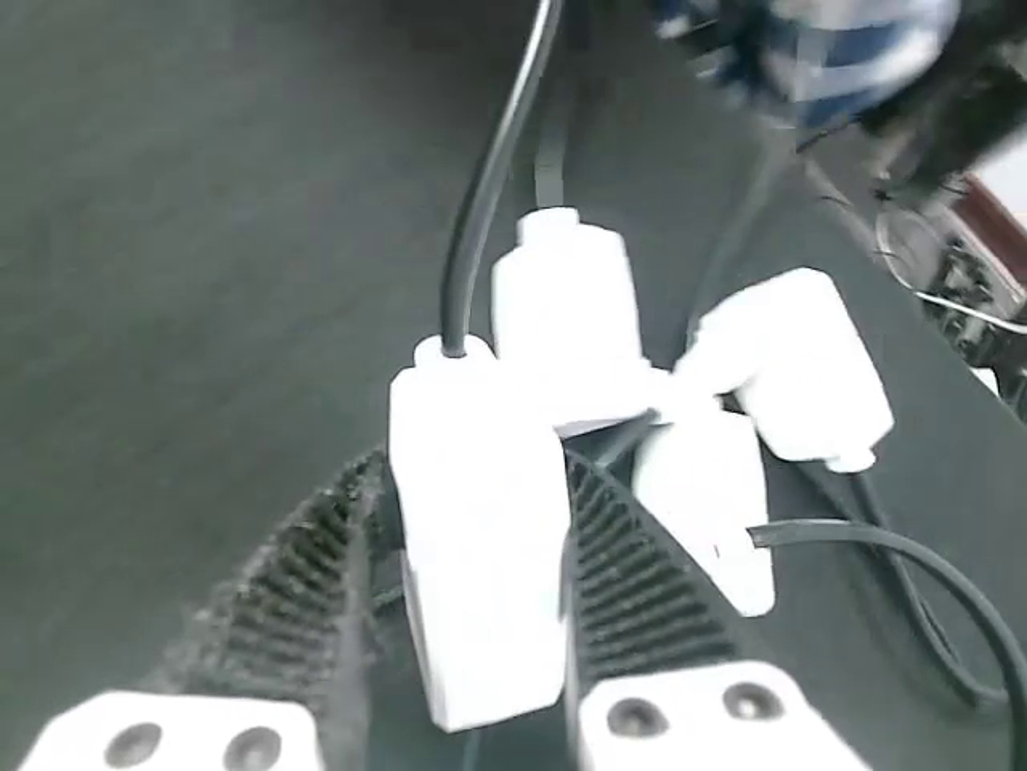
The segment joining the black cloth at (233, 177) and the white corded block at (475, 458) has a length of 11.9 centimeters.
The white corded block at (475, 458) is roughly 2.6 centimeters across.
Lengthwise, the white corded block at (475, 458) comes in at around 6.1 centimeters.
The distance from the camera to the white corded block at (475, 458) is 11.5 centimeters.
